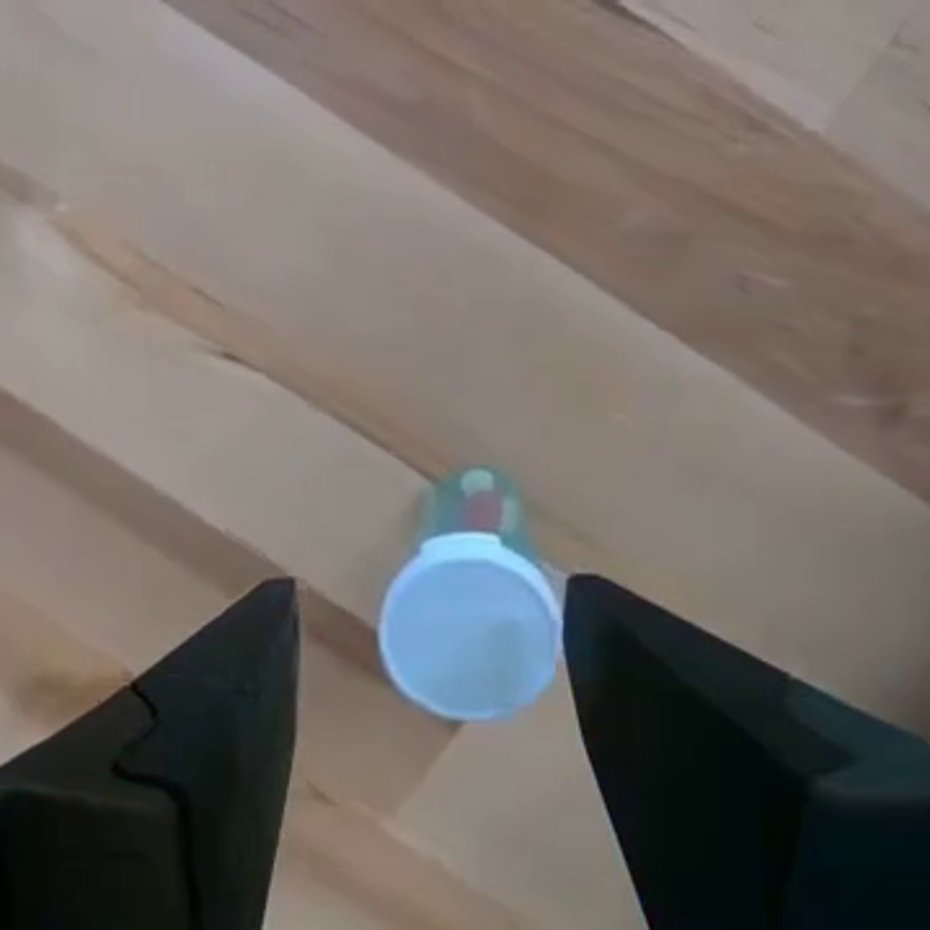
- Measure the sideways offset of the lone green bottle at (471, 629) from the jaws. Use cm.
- 0.5 centimetres to the right
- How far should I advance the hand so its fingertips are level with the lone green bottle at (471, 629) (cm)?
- About 0.8 centimetres
